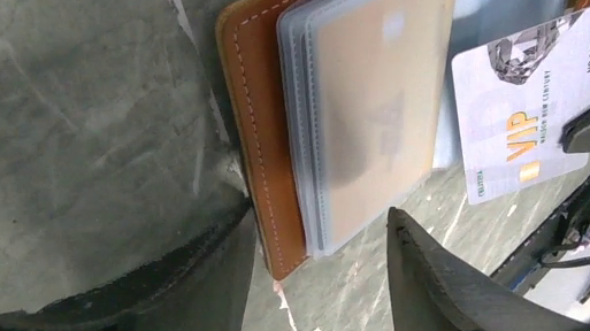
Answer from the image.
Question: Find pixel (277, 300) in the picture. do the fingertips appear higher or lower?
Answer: Higher

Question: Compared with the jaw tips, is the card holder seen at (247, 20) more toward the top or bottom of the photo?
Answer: Top

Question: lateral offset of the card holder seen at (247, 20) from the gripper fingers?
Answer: Left 0.5in

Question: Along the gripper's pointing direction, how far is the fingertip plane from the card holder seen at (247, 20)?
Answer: 0.4in

